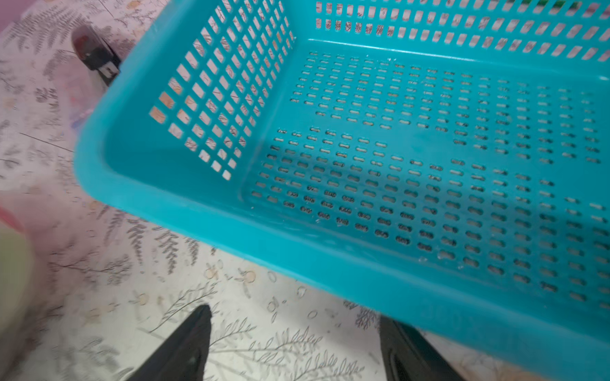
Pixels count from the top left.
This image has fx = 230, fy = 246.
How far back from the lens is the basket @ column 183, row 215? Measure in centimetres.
8.8 centimetres.
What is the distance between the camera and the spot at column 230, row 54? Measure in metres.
0.173 metres from the camera.
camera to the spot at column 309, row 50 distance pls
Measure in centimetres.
Close to 25.4 centimetres.
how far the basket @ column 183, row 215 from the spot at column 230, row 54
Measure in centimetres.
About 13.7 centimetres apart.
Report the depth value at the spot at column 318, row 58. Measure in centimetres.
24.9 centimetres from the camera.
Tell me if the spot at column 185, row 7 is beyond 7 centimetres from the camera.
yes
